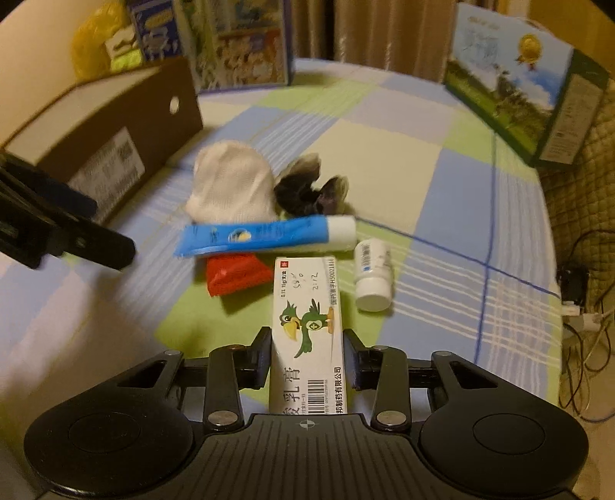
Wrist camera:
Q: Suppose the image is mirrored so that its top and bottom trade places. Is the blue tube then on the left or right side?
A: Left
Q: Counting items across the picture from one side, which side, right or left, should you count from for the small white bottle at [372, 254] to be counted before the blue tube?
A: Right
